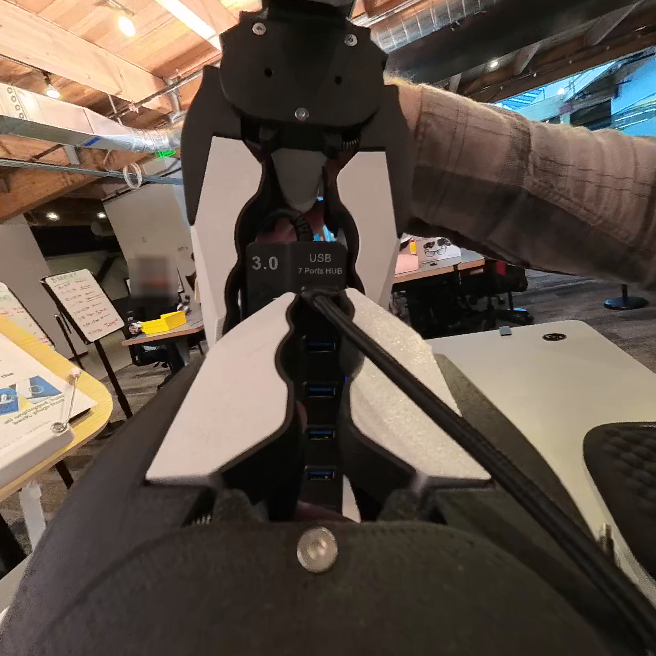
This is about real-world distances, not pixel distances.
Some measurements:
Between the spot at column 17, row 49 and the spot at column 267, row 454, how far is it?
=> 404 cm.
Say how far the spot at column 270, row 490 is from the spot at column 413, row 368.
=> 5 cm.
Which of the two, the spot at column 150, row 380 or the spot at column 13, row 297, is further from the camera?
=> The spot at column 150, row 380.
